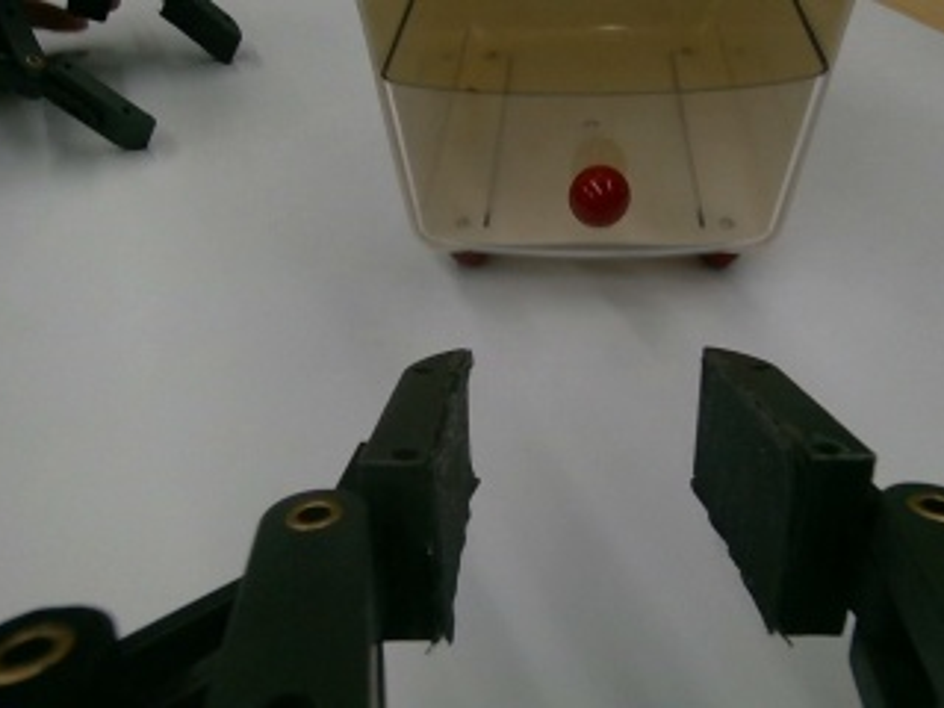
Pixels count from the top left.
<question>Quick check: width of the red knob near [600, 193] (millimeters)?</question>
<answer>19 millimeters</answer>
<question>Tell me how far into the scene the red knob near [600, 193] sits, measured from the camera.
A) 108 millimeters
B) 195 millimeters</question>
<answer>B</answer>
